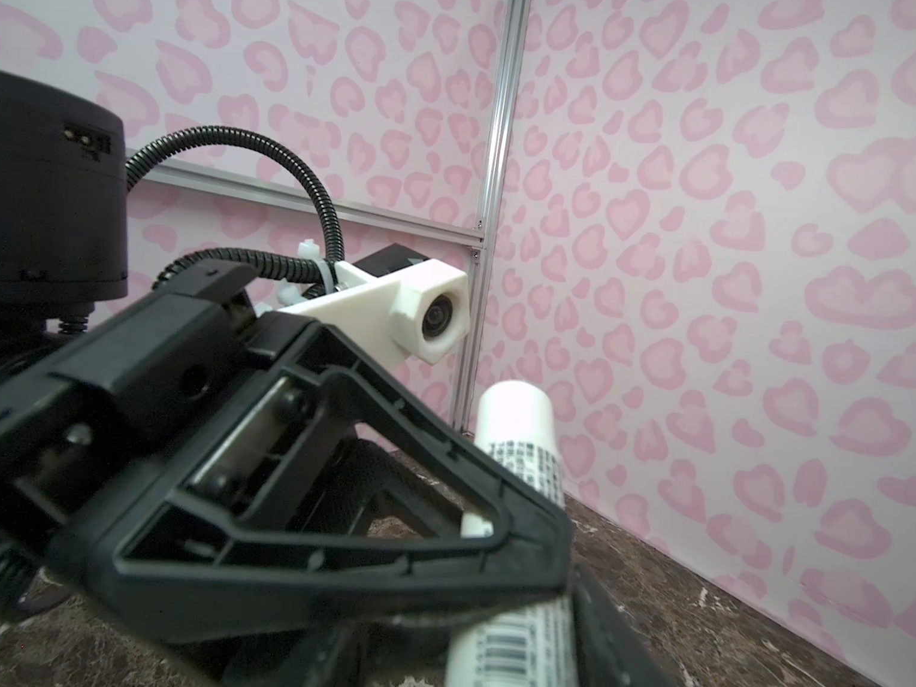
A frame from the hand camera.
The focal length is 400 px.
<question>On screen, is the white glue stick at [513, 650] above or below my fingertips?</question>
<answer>below</answer>
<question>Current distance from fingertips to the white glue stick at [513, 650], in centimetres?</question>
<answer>2.5 cm</answer>
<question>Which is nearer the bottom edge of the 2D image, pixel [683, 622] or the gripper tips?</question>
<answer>pixel [683, 622]</answer>
